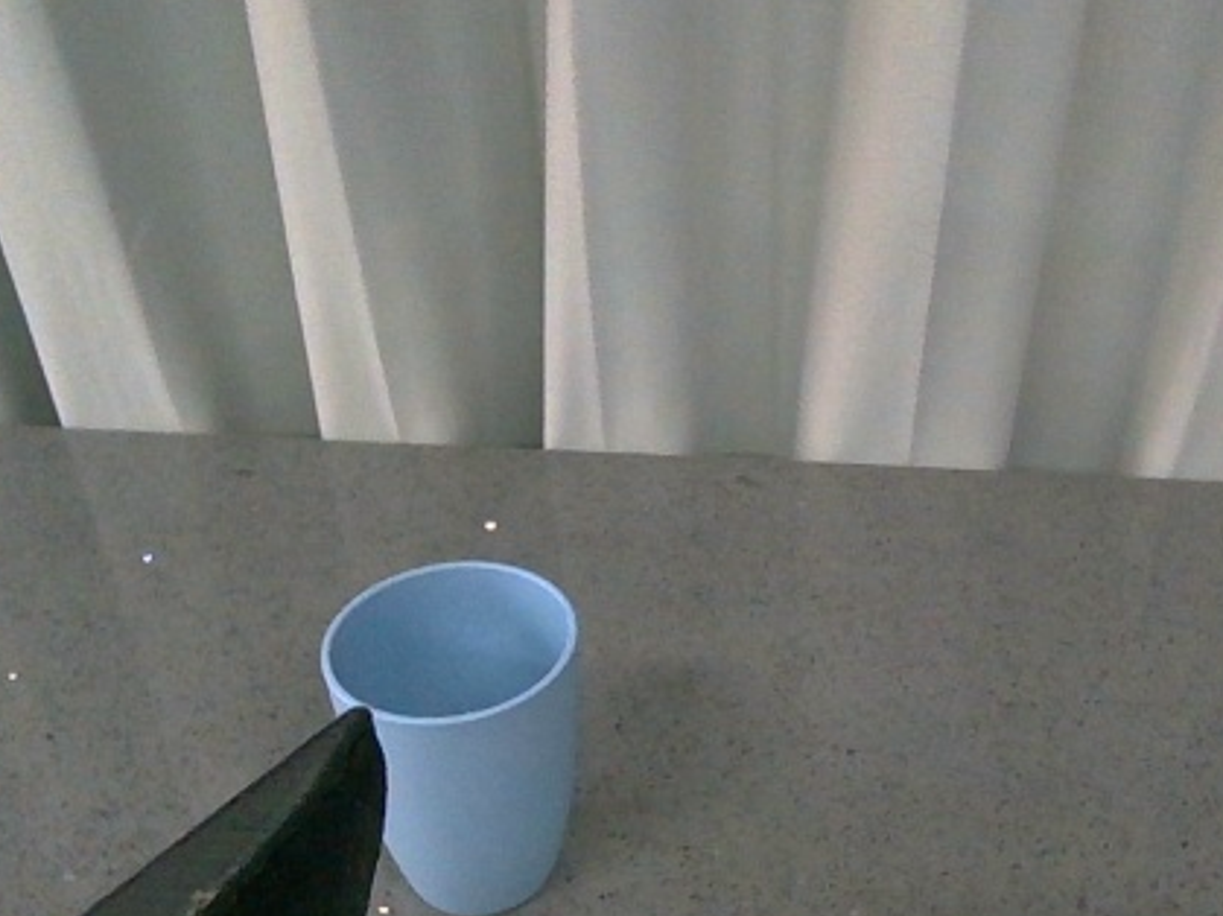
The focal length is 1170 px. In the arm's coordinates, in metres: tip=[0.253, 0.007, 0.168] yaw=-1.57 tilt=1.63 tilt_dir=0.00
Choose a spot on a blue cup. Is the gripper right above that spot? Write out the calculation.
Blue cup: pixel (453, 733)
Where the gripper would land: below the image
Error right in the image ≈ -0.090 m
Error up in the image ≈ 0.193 m
Image right, in the arm's axes = (cos(yaw), sin(yaw)) = (cos(-1.57), sin(-1.57)) = (0.001, -1.000)
Image up, in the arm's axes = (-sin(yaw), cos(yaw)) = (1.000, 0.001)
Move = error right · image right + error up · image up = -0.090 · (0.001, -1.000) + 0.193 · (1.000, 0.001) = (0.193, 0.090) m
Goal = tip + move = (0.253, 0.007) + (0.193, 0.090) = (0.446, 0.097) m
Distance to move = √(0.193² + 0.090²) = 0.213 m
Lined up (within 0.02 m)? 0.213 ≥ 0.02, so no
